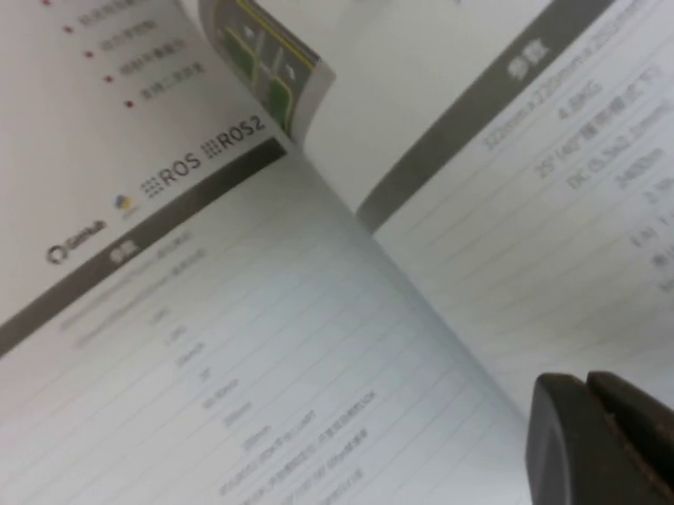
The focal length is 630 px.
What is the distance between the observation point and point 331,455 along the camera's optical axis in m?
0.20

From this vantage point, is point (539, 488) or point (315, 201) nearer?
point (539, 488)

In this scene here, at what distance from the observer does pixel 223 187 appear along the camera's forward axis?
0.706 ft

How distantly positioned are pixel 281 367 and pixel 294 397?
0.01m

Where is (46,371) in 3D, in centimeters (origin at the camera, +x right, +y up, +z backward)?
(-8.7, -3.4, -19.4)

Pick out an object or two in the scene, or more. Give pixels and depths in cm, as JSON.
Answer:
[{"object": "printed table", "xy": [264, 348], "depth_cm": 20.7}]

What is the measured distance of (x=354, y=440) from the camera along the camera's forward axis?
208 mm

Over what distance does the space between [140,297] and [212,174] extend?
1.87 inches

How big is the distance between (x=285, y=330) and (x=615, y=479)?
0.467ft

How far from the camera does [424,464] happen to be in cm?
21.1

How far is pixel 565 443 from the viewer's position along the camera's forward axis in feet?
0.29

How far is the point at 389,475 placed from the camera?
8.18 inches

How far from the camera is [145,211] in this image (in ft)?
0.68

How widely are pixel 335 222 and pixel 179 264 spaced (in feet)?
0.18

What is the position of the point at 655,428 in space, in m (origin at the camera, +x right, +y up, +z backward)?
(0.045, -0.023, -0.089)

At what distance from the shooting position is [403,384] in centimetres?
21.6

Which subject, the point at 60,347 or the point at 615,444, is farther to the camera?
the point at 60,347
